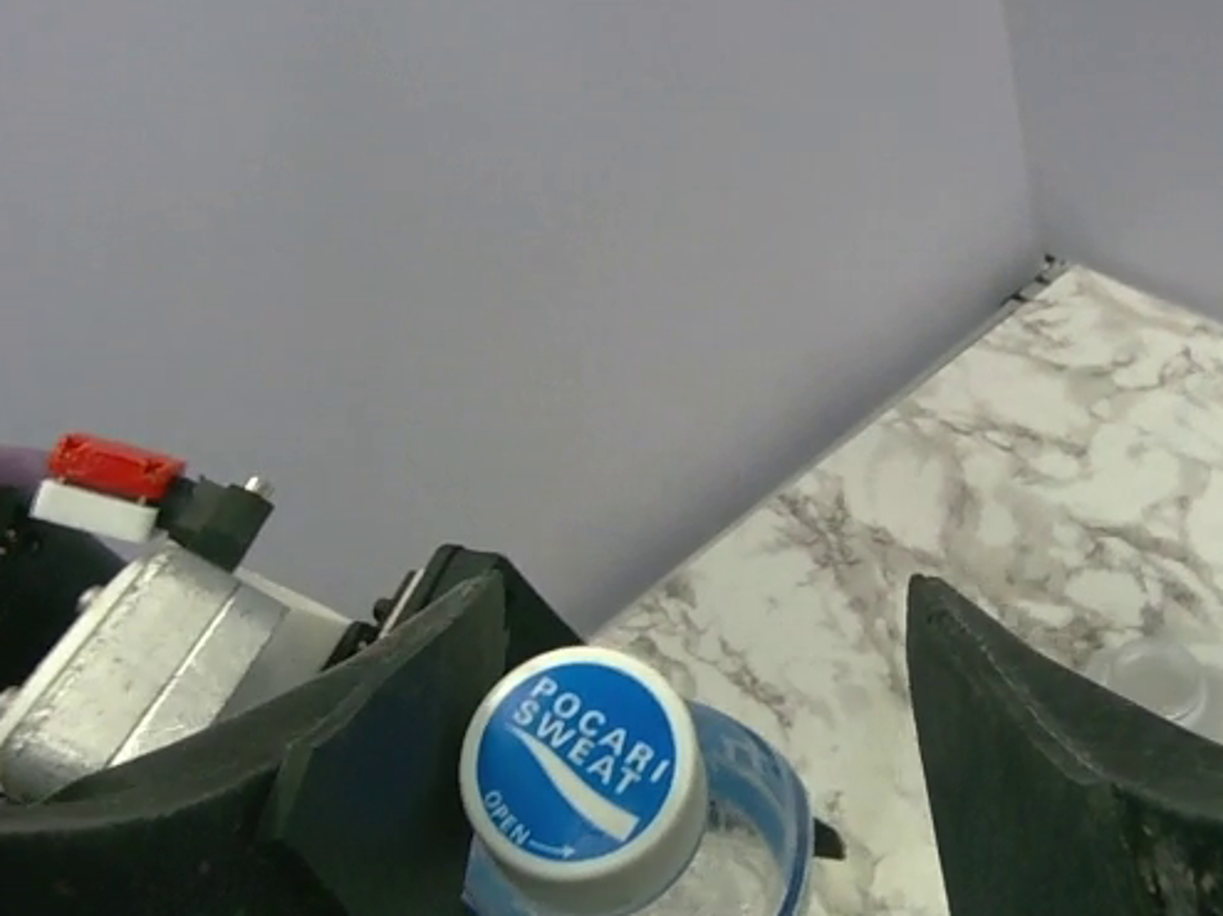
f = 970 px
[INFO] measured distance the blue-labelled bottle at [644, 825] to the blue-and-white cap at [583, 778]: 0.4 in.
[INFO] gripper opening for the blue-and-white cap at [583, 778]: 1.1 in.
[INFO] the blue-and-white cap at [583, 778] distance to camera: 4.4 in.
